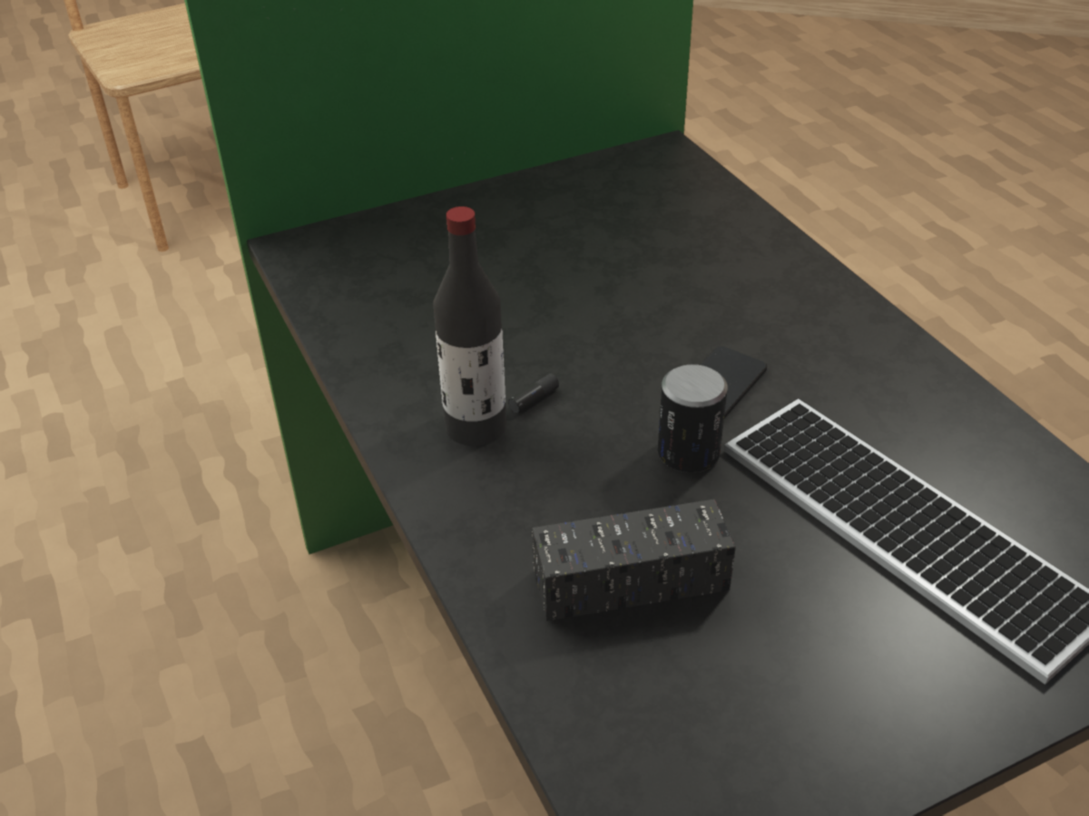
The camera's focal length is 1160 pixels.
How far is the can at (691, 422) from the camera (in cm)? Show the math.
Real size: about 12.6 cm
Opposite edges: (688, 472), (696, 365)
Size in pixels = sqrt((696 - 688)^2 + (472 - 365)^2) = 107 px
Distance = focal length * real size / size in pixels = 1160 * 12.6 / 107 = 136.6 cm
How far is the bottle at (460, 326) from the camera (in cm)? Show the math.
Real size: about 7.3 cm
Opposite edges: (436, 328), (501, 324)
Size in pixels = sqrt((501 - 436)^2 + (328 - 324)^2) = 65 px
Distance = focal length * real size / size in pixels = 1160 * 7.3 / 65 = 130.3 cm
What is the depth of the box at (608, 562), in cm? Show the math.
Real size: about 20.5 cm
Opposite edges: (534, 575), (732, 542)
Size in pixels = sqrt((732 - 534)^2 + (575 - 542)^2) = 201 px
Distance = focal length * real size / size in pixels = 1160 * 20.5 / 201 = 118.3 cm
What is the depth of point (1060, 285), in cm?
284.9
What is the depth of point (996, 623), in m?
1.166
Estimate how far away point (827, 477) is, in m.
1.330
